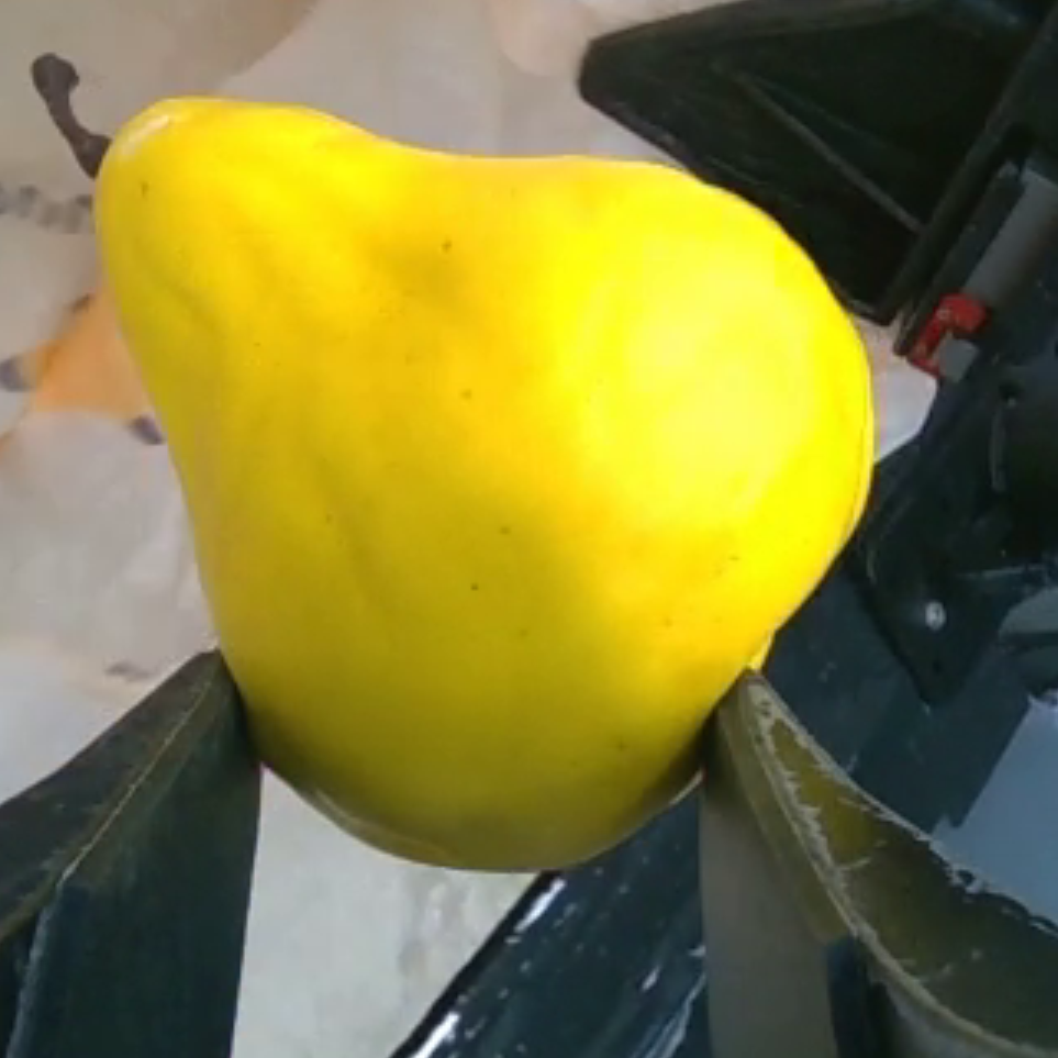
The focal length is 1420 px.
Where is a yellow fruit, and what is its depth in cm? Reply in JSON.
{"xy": [492, 482], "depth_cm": 11.4}
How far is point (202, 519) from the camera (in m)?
0.128
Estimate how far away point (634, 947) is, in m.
0.402
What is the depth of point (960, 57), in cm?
23.5
